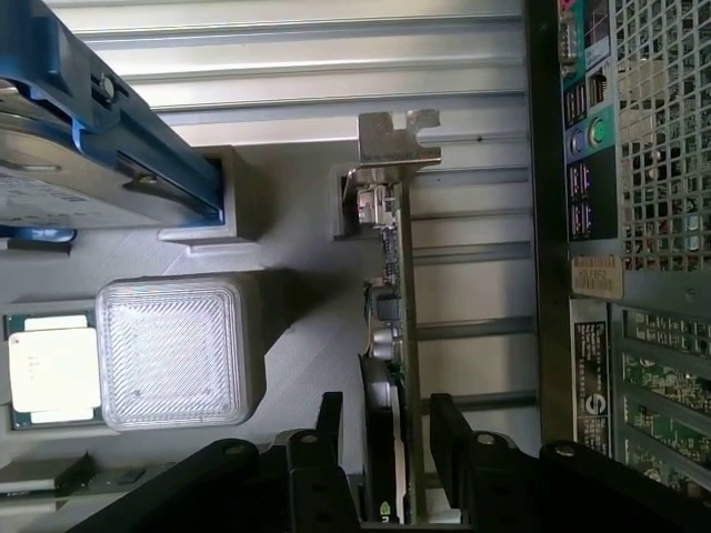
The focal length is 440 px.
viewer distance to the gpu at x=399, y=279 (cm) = 14
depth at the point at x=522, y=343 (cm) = 23
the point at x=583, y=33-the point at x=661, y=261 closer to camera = point at x=661, y=261
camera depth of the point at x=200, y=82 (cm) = 22
